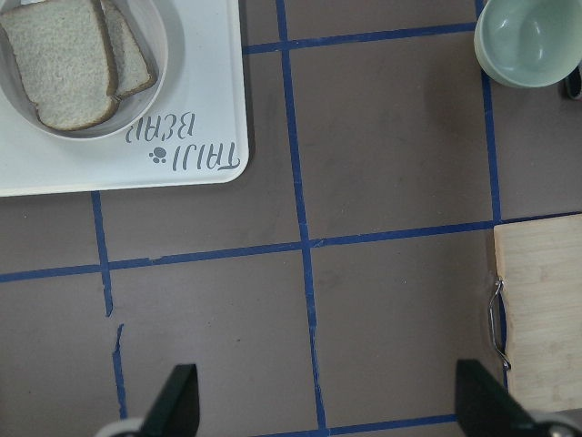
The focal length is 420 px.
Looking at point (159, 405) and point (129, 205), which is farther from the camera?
point (129, 205)

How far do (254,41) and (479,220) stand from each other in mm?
350

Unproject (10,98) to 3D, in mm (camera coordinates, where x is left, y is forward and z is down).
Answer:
(324, 482, -137)

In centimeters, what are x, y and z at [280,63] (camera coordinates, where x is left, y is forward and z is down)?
(1.5, 50.6, -18.5)

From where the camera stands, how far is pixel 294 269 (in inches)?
20.56

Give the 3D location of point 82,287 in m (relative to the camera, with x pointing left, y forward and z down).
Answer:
(0.256, 0.514, 0.084)

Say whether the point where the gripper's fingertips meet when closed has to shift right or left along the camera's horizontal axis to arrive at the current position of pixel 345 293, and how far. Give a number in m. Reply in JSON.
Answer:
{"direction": "right", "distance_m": 0.053}

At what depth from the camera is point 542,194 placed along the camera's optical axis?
1.705 feet

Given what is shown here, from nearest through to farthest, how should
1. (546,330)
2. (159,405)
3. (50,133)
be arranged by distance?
(159,405), (50,133), (546,330)

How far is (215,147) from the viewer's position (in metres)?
0.51

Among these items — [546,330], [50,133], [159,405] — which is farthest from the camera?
[546,330]

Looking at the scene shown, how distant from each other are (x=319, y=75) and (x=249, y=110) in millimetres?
94

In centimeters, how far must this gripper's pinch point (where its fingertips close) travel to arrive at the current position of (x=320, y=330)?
37.7

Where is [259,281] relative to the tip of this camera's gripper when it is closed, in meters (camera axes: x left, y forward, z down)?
(0.053, 0.362, 0.020)

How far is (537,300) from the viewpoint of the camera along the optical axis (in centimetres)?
51.6

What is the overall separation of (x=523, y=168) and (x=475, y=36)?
0.555ft

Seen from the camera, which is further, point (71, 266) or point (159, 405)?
point (71, 266)

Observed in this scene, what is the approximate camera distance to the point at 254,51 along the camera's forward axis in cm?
50.5

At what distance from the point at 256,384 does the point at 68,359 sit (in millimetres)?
233

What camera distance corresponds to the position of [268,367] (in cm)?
52.9

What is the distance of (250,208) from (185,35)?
21.9 cm

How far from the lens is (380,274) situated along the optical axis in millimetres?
524

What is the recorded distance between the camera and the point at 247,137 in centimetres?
51.0

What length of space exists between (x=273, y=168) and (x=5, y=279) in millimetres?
353

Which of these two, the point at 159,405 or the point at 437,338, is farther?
the point at 437,338

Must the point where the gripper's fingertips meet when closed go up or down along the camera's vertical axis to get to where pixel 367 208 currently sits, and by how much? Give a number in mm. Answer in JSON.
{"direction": "up", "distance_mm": 70}

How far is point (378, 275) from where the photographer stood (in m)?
0.52
